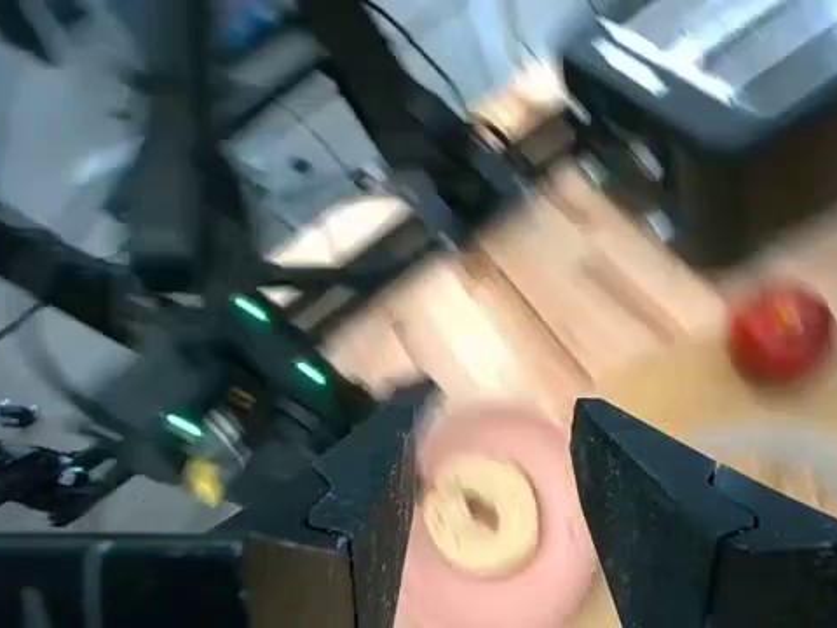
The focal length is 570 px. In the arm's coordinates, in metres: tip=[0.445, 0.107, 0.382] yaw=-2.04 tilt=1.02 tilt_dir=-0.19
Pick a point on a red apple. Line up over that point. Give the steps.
Red apple: at (783, 339)
Where the gripper would land: (686, 622)
Gap right in the picture ≈ 0.111 m
Gap up in the picture ≈ 0.168 m
Picture right, in the arm's axes = (cos(yaw), sin(yaw)) = (cos(-2.04), sin(-2.04)) = (-0.452, -0.892)
Picture up, in the arm's axes = (-sin(yaw), cos(yaw)) = (0.892, -0.452)
Move = gap right × picture right + gap up × picture up = 0.111 × (-0.452, -0.892) + 0.168 × (0.892, -0.452) = (0.100, -0.175) m
New position = tip + move = (0.445, 0.107) + (0.100, -0.175) = (0.545, -0.068) m
Distance to move = √(0.100² + (-0.175)²) = 0.202 m
Lined up before the move (within 0.02 m)? 0.202 ≥ 0.02, so no
